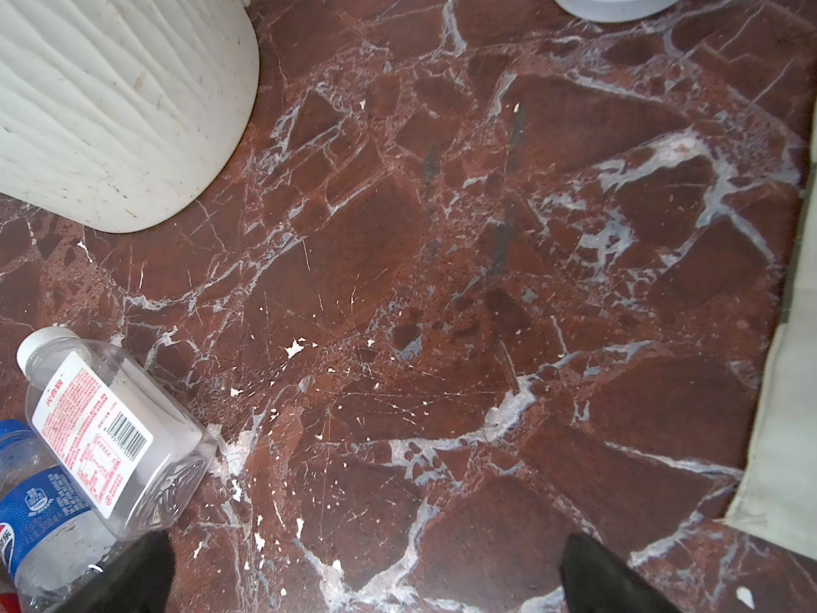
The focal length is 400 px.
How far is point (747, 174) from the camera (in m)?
0.196
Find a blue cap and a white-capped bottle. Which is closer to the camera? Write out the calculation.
Blue cap: at (5, 427), depth ≈ 27.9 cm
White-capped bottle: at (135, 449), depth ≈ 22.4 cm
Depths: 22.4 < 27.9
Answer: white-capped bottle
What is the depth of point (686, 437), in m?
0.184
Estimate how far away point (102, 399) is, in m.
0.240
